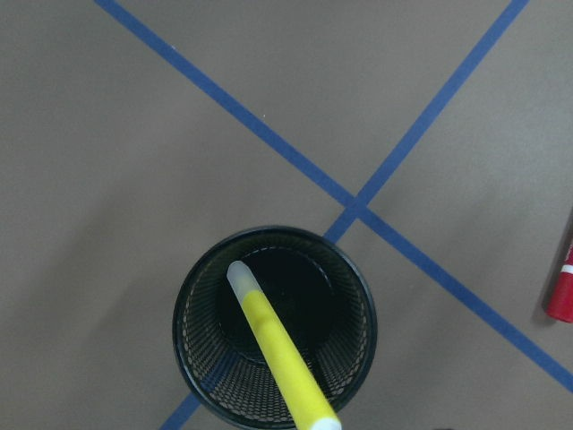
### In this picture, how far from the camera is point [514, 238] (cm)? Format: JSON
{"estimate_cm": 28}

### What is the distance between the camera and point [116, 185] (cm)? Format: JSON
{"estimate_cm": 28}

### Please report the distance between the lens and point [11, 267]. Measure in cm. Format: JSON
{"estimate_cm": 27}

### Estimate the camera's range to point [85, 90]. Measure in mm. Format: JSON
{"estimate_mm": 288}

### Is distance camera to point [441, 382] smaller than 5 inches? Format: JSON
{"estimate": false}

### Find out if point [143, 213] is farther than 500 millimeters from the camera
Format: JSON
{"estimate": false}

